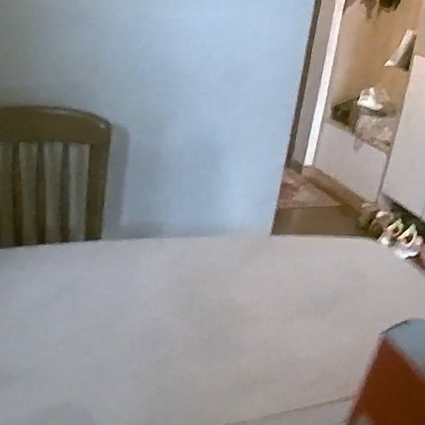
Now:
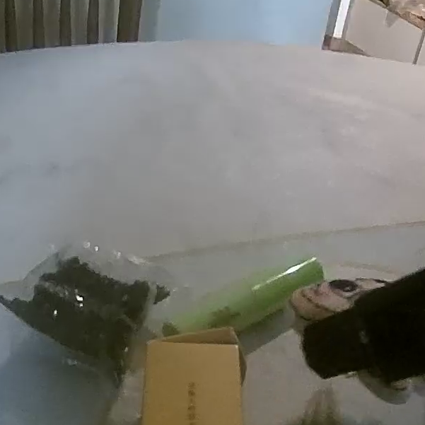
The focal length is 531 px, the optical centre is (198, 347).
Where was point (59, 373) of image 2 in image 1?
out of view
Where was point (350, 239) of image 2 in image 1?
out of view
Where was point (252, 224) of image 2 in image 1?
out of view
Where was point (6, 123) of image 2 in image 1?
out of view
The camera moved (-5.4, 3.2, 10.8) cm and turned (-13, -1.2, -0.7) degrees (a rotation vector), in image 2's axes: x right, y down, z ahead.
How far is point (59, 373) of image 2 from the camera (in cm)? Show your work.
Same point in image 1: out of view, so can't triangulate
Estimated depth ≈ 19.2 cm
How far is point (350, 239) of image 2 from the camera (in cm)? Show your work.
Same point in image 1: out of view, so can't triangulate
Estimated depth ≈ 26.8 cm
